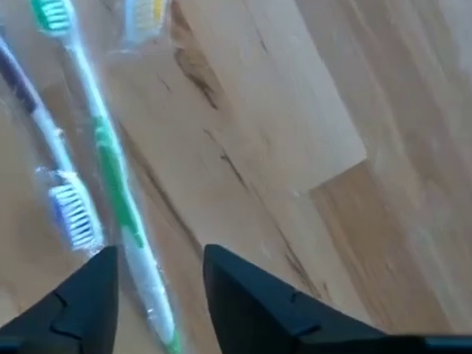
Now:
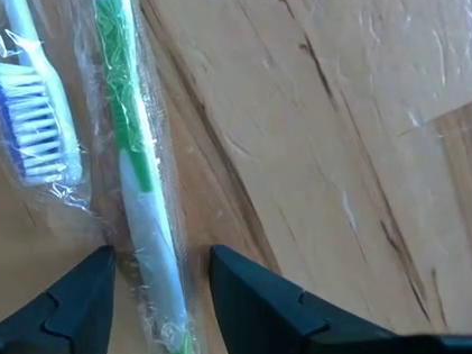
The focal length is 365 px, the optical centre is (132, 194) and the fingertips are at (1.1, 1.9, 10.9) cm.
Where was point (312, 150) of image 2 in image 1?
[236, 213]
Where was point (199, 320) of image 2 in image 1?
[180, 325]
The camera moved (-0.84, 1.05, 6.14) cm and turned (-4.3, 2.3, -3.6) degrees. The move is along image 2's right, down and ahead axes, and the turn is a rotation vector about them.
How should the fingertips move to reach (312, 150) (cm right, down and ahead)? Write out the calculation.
Match in image 1: (236, 213)
Lens distortion: small
With the camera's turn undone = (236, 213) rotated by (4.3, -2.3, 3.6) degrees = (220, 192)
Parallax in x = 220 - 312 = -92 px
Pixels from centre = 220 - 132 = 88 px
Depth = (focal length · move right - pixels from centre · move ahead) / parallax = (365 · (-0.84) - 88 · 6.14) / (-92) = (-306.6 - 540.32) / (-92) = -846.92 / (-92) = 9.2 cm
Right of the camera = (x - centre x) · depth / focal length = (312 - 132) · 9.2 / 365 = 4.5 cm
Down from the camera = (y - centre y) · depth / focal length = (150 - 194) · 9.2 / 365 = -1.1 cm
From the fingertips = (right, down, depth) - fingertips = (4.5, -1.1, 9.2) - (1.1, 1.9, 10.9) = (3.4, -3.0, -1.7) cm
Would closing now pinch that exact spot? no
